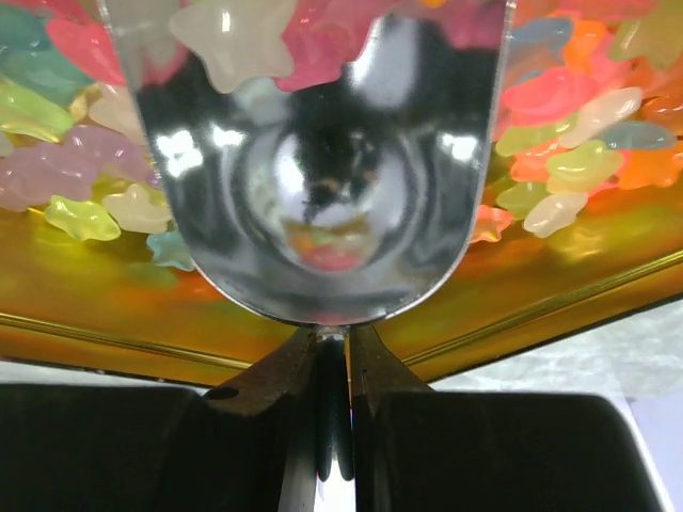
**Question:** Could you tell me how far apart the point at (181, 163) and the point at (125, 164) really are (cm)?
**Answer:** 4 cm

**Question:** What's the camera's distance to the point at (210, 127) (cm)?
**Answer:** 8 cm

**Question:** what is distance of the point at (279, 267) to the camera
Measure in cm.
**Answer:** 10 cm

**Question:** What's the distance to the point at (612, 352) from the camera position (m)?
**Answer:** 0.34 m

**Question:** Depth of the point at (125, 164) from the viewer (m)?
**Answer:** 0.11 m

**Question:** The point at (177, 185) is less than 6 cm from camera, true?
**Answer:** no

